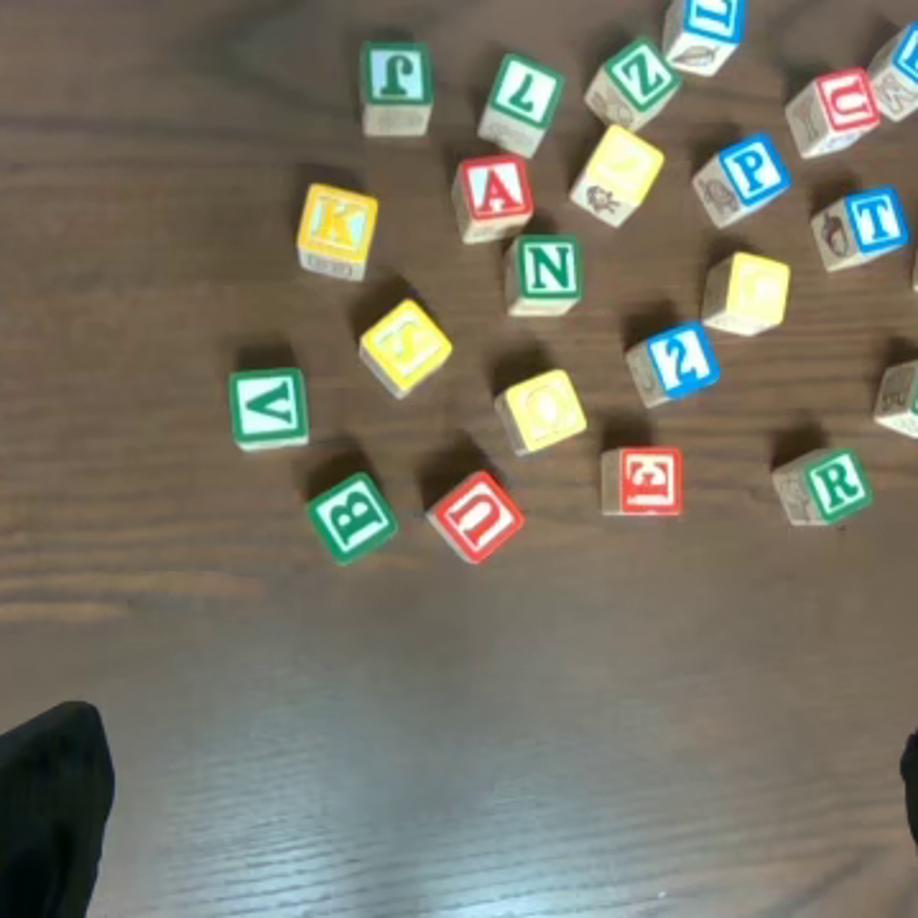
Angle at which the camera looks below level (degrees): 81
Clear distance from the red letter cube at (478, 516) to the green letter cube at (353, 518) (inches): 0.7
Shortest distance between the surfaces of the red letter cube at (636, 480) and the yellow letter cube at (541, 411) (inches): 0.7
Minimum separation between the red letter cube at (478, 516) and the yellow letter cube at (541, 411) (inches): 0.7
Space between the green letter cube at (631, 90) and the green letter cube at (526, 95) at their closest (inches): 0.8
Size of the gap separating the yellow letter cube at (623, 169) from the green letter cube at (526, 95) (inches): 0.9
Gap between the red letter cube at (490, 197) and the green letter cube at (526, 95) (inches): 0.6
